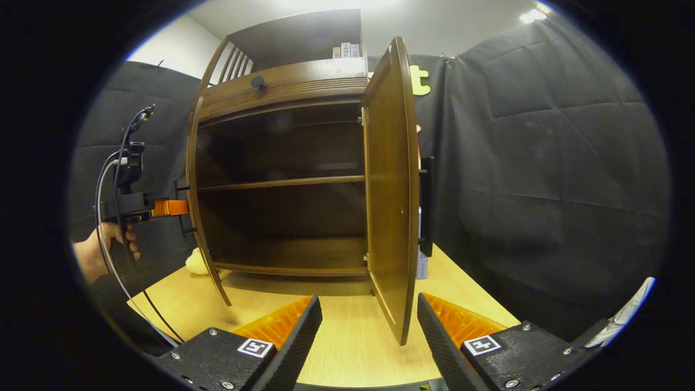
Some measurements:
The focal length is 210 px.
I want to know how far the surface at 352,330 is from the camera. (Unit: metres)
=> About 0.376 m from the camera.
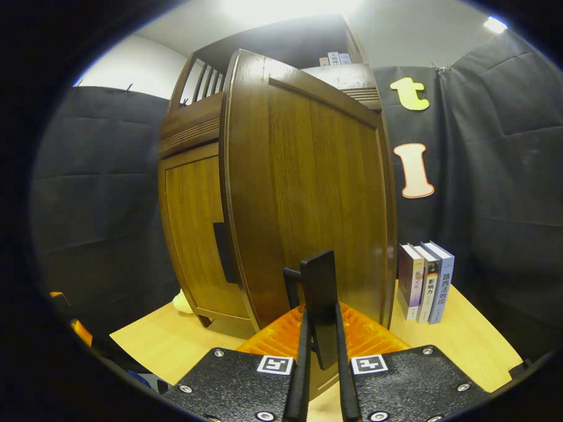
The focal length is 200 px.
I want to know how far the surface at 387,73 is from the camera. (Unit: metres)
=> About 0.805 m from the camera.
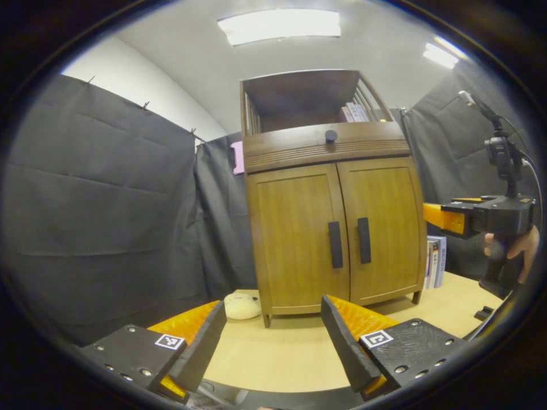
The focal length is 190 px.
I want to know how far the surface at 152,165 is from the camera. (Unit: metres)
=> About 1.095 m from the camera.
